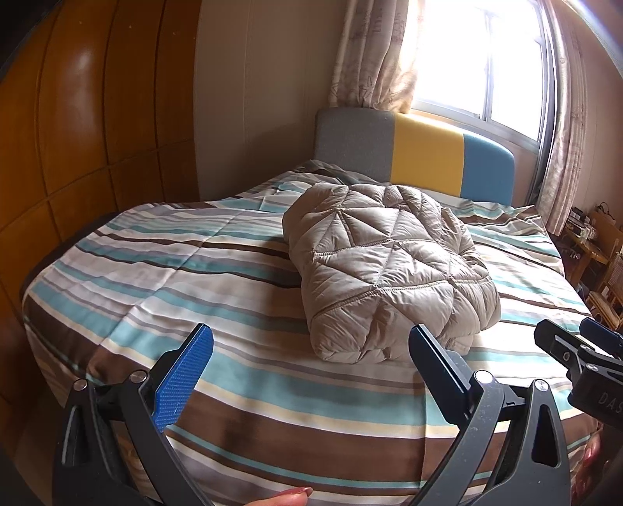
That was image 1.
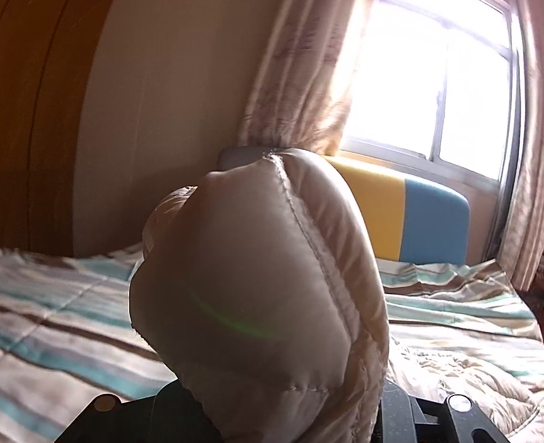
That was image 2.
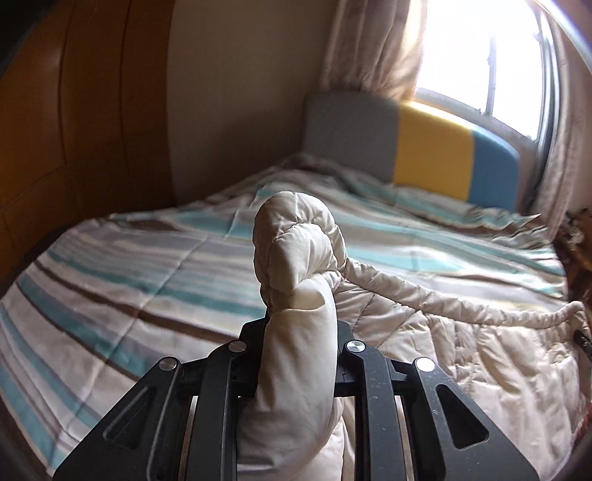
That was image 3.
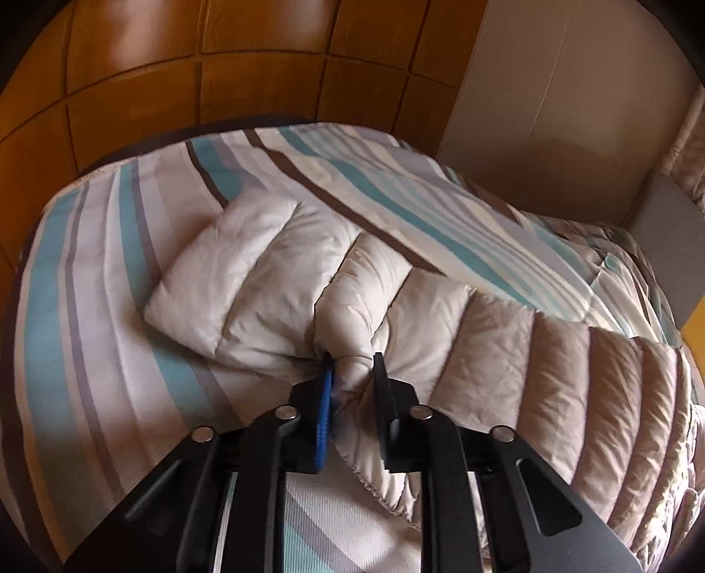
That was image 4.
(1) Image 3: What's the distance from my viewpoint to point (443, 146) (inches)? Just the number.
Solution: 29.1
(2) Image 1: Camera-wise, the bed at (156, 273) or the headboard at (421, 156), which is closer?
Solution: bed
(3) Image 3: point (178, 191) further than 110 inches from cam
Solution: no
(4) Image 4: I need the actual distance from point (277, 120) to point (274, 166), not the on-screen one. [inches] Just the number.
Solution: 10.5
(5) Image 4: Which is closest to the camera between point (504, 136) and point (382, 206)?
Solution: point (382, 206)
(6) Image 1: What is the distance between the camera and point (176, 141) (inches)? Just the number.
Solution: 51.1
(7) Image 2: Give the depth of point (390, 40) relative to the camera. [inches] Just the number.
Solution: 51.1
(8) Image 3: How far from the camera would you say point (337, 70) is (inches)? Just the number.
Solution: 31.7
